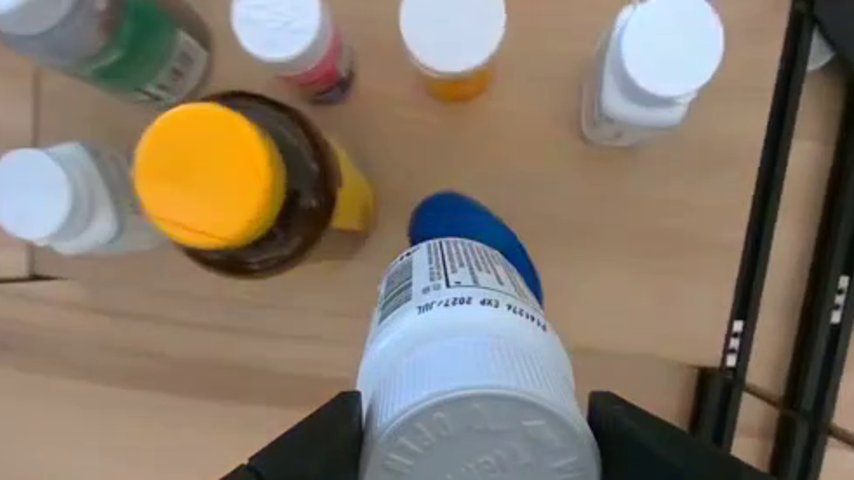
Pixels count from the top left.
Q: With an aperture of 0.02 m, is the gripper too narrow for the yellow lid? (yes/no)
A: yes
Q: Given that the blue-lidded bottle won't move, must the yellow lid go left or right to reach it?
A: right
